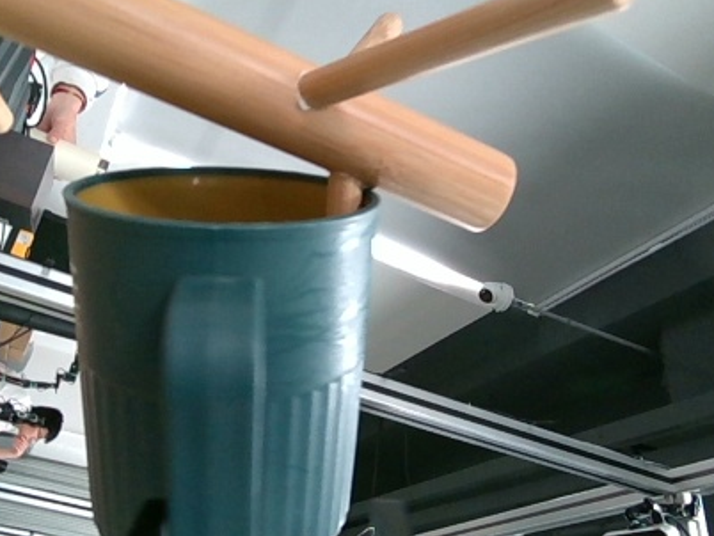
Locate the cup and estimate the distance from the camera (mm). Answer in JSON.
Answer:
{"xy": [288, 375], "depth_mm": 146}

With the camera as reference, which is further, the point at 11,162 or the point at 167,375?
the point at 11,162

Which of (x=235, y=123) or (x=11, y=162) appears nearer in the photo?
(x=235, y=123)

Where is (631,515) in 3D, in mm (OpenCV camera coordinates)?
(449, 407, 1144)

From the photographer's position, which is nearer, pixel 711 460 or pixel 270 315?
pixel 270 315

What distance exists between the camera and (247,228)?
5.26 inches

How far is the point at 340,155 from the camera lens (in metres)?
0.183

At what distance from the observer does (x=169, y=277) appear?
0.439ft

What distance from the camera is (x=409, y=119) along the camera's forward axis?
18.8 centimetres

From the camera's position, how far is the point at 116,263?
136 millimetres

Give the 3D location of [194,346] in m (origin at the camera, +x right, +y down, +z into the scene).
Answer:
(-0.030, 0.015, 0.126)

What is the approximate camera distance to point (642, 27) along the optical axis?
2768 millimetres

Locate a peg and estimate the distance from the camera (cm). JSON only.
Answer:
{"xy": [466, 29], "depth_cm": 13.7}

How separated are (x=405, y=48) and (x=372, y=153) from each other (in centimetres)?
3.9

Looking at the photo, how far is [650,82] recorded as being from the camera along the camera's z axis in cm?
307.4

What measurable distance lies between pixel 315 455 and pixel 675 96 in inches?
133.93

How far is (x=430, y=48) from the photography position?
5.68 inches

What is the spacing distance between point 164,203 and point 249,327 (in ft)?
0.269

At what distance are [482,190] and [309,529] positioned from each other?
4.08 inches
